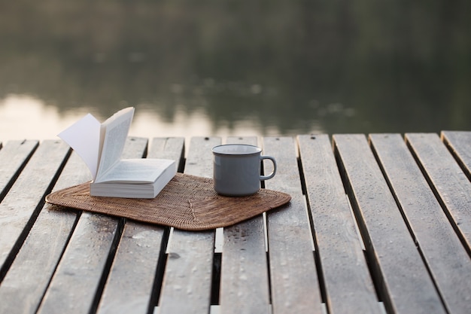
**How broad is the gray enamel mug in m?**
about 0.11m

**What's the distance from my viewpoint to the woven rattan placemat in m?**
about 1.78m

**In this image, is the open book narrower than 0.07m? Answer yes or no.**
no

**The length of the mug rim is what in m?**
about 0.09m

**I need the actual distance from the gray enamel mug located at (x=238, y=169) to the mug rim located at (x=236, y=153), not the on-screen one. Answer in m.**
about 0.03m

